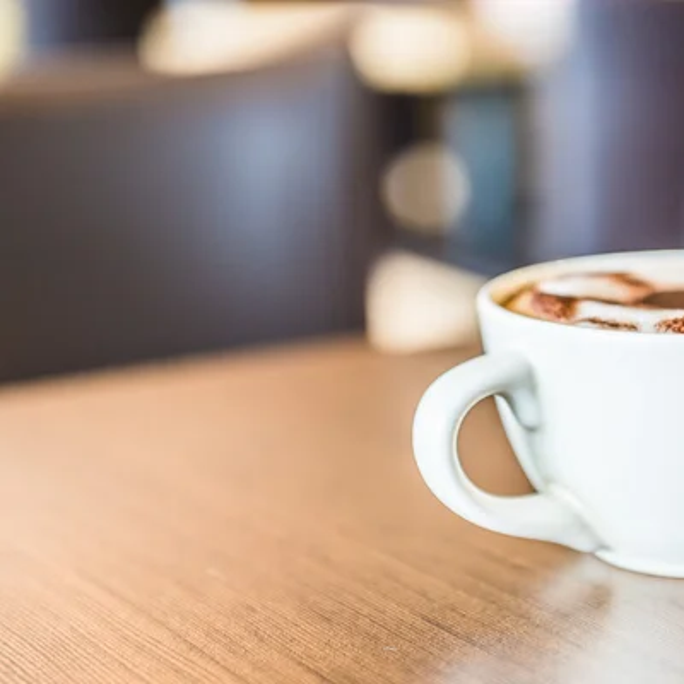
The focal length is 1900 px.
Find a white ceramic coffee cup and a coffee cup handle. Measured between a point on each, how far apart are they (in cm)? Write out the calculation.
White ceramic coffee cup: pixel (678, 426), depth ≈ 40.0 cm
Coffee cup handle: pixel (452, 474), depth ≈ 40.7 cm
Offset across the image ≈ 4.9 cm
Depth offset = 40.7 - 40.0 = 0.7 cm
Total distance = sqrt(offset across the image^2 + depth offset^2) = sqrt(4.9^2 + 0.7^2) = 4.9 cm
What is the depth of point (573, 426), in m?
0.411
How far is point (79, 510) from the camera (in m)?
0.483
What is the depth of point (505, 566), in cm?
43.4
